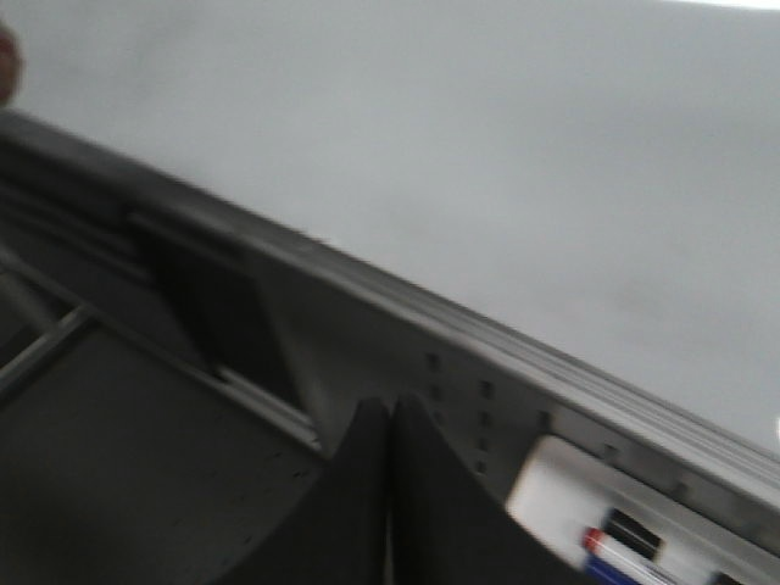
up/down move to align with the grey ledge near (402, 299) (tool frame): down 3.3cm
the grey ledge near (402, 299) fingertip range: 15.7cm
